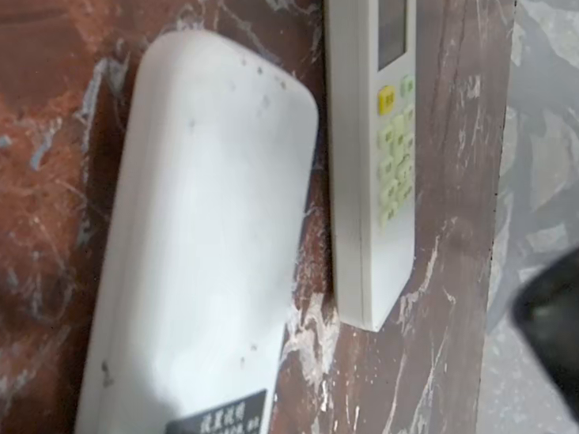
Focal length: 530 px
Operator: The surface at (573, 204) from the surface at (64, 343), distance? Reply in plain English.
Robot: 65.1 centimeters
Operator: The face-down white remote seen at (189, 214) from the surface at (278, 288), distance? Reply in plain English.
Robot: 3.9 centimeters
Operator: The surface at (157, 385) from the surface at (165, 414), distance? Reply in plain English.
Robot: 0.7 centimeters
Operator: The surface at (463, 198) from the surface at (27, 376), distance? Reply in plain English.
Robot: 41.0 centimeters
